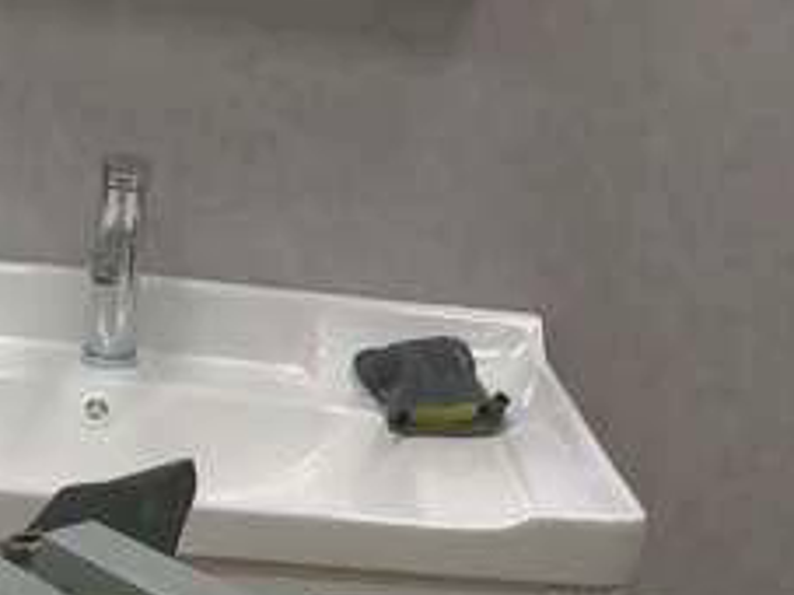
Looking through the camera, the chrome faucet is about 1151 mm away.
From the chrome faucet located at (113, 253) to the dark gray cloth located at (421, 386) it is 283 mm.
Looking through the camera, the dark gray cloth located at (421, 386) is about 1112 mm away.
